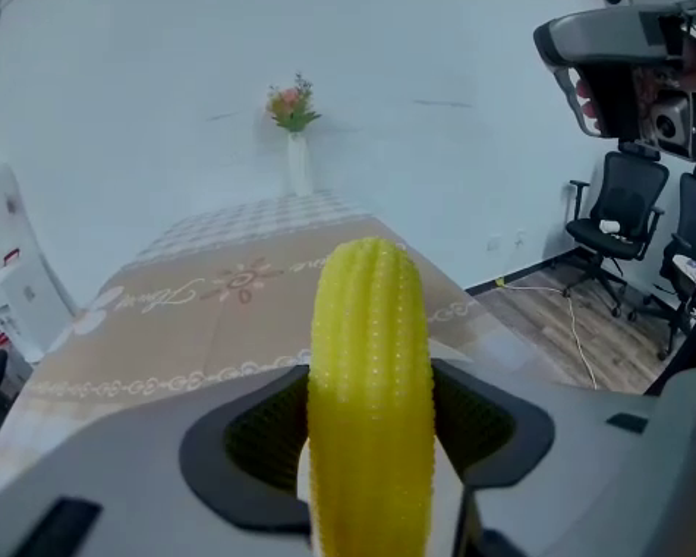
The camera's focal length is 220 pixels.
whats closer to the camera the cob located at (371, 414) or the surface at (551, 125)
cob located at (371, 414)
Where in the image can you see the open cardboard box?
no open cardboard box visible
